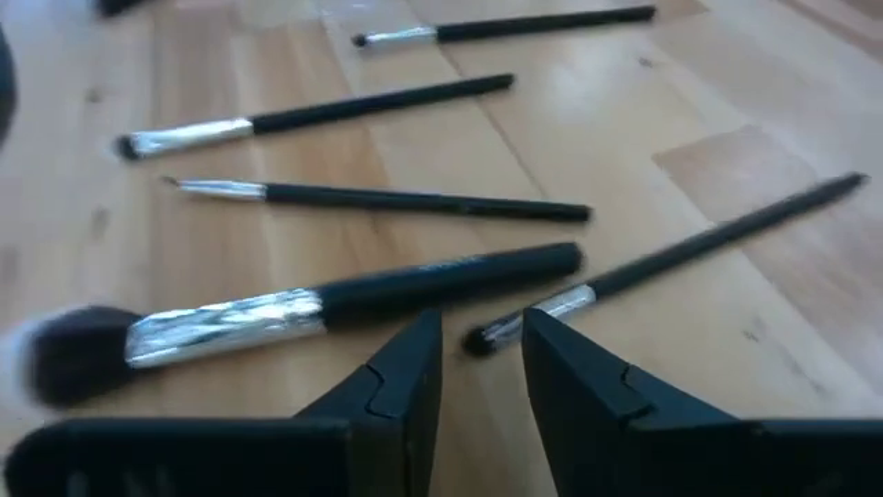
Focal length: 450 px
Is it true that the silver ferrule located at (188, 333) is anywhere but the left half of the image?
Answer:
no
To help someone find the dark handle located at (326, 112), should I tell them to look left of the silver ferrule in the image?
Answer:
no
In OpenGL-style texture coordinates with v = 0 at the bottom of the image, which has the smaller v, the silver ferrule or the dark handle?
Answer:
the silver ferrule
Suppose a laser rangefinder on the camera measures both. Which reflection returns sooner, the dark handle or the silver ferrule?
Answer:
the silver ferrule
Suppose a depth sensor's output is colored so far things are bright and near things are dark. Which of the silver ferrule or the dark handle shows up brighter?
Answer:
the dark handle
Suppose the dark handle was the goal and the gripper had been traveling to the right as the camera sees it. Has it stopped short or overshot?
Answer:
overshot
